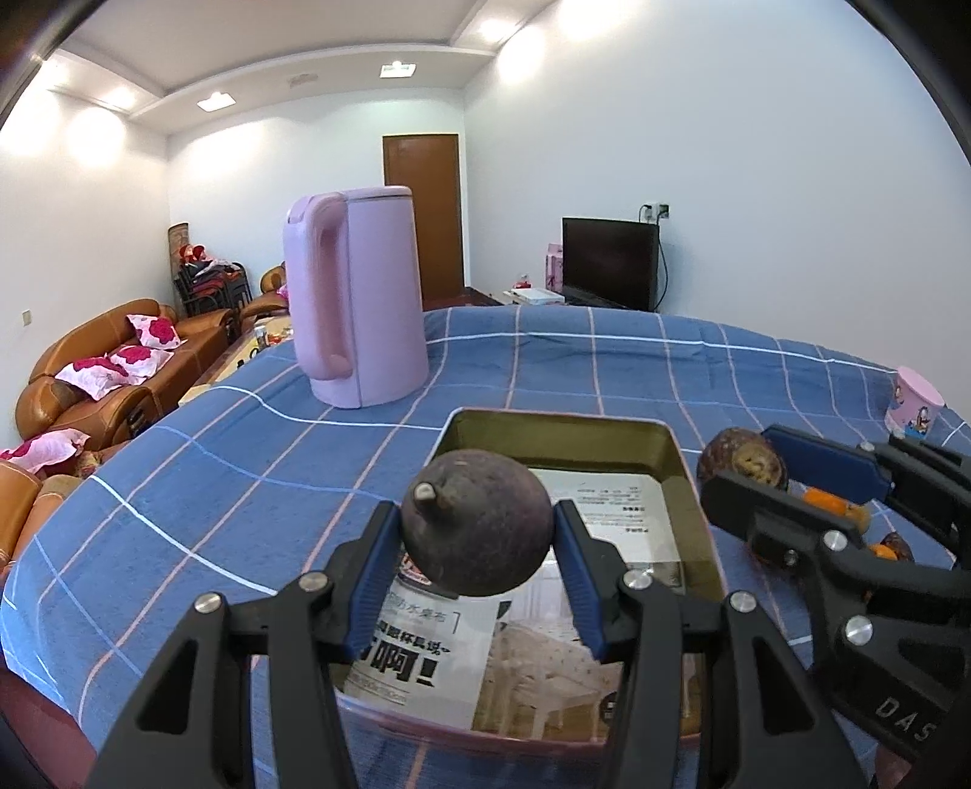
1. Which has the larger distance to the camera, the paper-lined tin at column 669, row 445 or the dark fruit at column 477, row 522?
The paper-lined tin, it's more distant.
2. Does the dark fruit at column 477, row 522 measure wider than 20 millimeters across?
yes
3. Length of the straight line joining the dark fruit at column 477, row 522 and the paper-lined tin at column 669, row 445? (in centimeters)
Approximately 17.0 centimeters.
